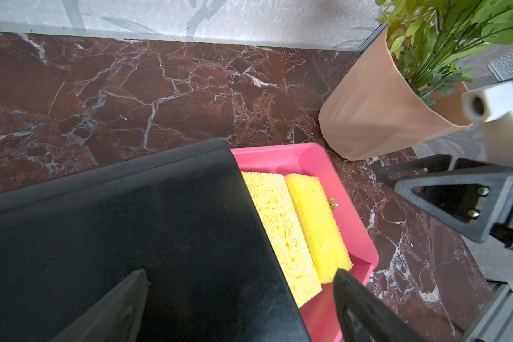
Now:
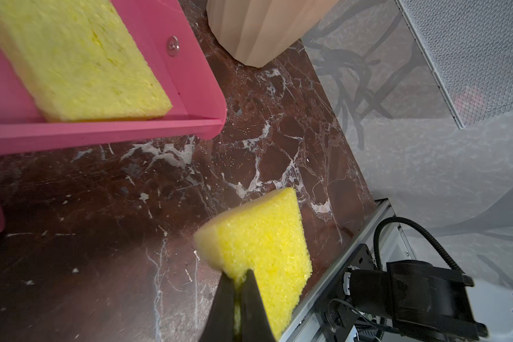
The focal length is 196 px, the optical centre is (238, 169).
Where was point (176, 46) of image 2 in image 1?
[335, 204]
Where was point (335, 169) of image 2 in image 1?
[440, 251]
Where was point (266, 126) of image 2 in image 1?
[372, 216]
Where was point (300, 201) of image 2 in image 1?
[408, 290]
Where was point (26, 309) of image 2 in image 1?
out of view
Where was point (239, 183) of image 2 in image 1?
hidden
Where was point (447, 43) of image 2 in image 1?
out of view
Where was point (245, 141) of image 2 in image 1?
hidden
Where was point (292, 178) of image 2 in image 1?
[399, 266]
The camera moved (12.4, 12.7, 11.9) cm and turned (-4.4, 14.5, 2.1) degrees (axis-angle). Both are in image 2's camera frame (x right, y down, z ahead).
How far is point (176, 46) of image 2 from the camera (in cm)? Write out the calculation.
Match in image 1: (335, 204)
Lens distortion: small, but non-square pixels can throw off triangulation
Estimated depth ~ 18.3 cm
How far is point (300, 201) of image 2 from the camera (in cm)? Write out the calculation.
Match in image 1: (408, 290)
Lens distortion: small, but non-square pixels can throw off triangulation
Estimated depth ~ 36.1 cm
